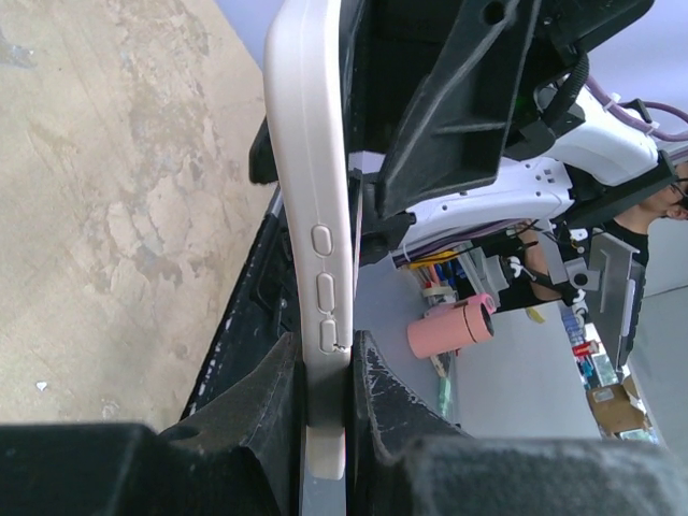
I want to know how far pixel <229, 46> is from the camera. (in m) Roughly is fine. Number only.
0.61

I want to know how far pixel <519, 57> is from the camera. (in m) Roughly is fine. Number only.
0.17

Along the viewing direction, how far away is pixel <387, 224>? (in m) Roughly is fine. Number only.
0.45

